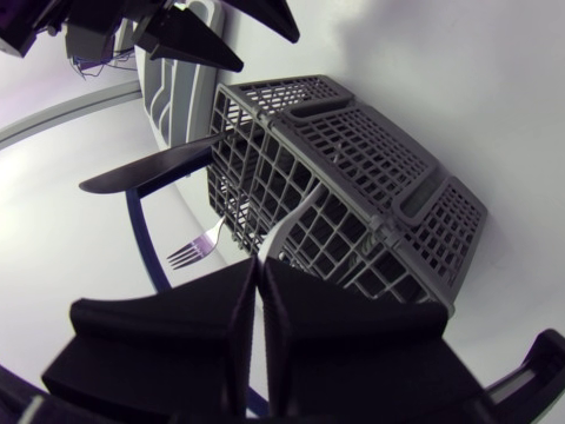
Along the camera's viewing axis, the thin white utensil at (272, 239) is 11.6 cm out.
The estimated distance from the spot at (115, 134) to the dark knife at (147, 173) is 102.9 cm.
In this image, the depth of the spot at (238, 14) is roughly 29.0 cm.
